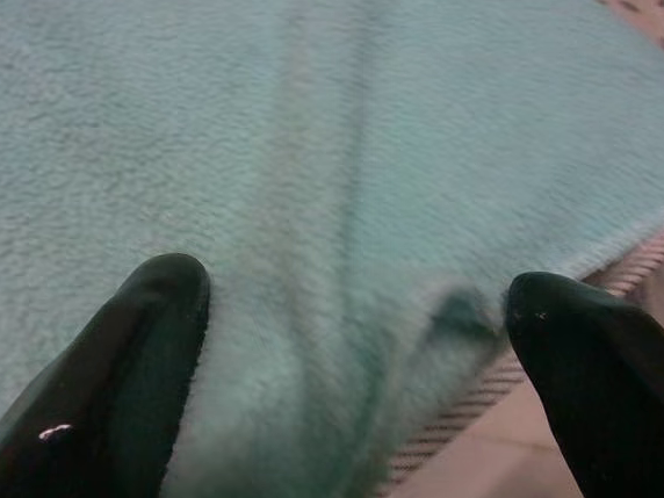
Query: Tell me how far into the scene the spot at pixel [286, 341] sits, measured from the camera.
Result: Around 9.2 cm
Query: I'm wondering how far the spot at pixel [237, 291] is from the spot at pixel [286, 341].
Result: Around 1.5 cm
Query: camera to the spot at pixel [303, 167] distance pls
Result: Around 10.2 cm
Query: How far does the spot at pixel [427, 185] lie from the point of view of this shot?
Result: Around 11.0 cm
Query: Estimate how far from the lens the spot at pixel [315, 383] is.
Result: Around 8.7 cm
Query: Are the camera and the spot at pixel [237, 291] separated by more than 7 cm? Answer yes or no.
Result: Yes
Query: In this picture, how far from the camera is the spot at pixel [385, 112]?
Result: Around 12.0 cm
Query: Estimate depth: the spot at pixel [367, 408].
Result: Around 8.4 cm
